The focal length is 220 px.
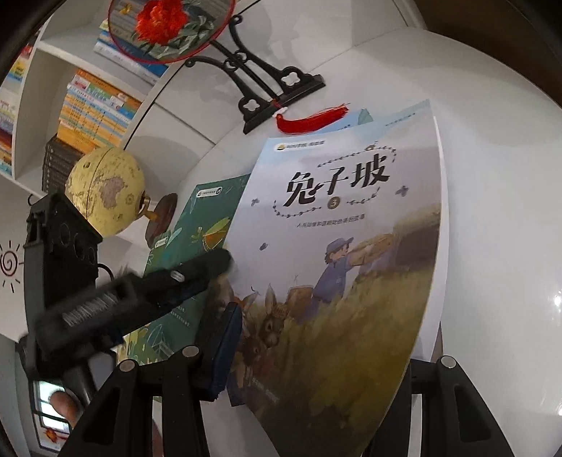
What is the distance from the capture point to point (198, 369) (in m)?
0.061

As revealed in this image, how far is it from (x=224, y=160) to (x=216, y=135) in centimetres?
11.4

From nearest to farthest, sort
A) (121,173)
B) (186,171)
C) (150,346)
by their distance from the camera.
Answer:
(150,346) → (121,173) → (186,171)

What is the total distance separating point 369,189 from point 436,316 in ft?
0.266

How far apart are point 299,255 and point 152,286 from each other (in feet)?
0.301

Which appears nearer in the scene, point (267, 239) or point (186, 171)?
point (267, 239)

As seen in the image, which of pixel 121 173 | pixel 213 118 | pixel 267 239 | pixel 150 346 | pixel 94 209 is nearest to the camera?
pixel 267 239

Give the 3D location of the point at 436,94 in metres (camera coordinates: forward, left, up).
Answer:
(0.150, -0.150, 0.137)

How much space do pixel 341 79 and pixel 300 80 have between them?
6.2cm

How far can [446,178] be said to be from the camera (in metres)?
0.120

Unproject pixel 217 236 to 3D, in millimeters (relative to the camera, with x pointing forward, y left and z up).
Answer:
(223, 65, -7)

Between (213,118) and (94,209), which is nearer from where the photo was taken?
(94,209)

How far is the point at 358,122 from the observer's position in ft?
0.599

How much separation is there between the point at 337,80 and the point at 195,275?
1.011 ft

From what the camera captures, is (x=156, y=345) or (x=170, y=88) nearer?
(x=156, y=345)

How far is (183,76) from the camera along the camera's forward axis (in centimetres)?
31.6

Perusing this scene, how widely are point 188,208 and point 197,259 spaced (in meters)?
0.173

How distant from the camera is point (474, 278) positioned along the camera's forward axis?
8.8 cm

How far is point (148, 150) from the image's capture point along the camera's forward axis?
426 mm

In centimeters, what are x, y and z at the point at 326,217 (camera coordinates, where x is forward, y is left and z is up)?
(13.0, -2.7, 0.7)

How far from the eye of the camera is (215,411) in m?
0.153

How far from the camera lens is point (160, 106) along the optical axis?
35.5cm

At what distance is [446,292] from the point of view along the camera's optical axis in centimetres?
9.6
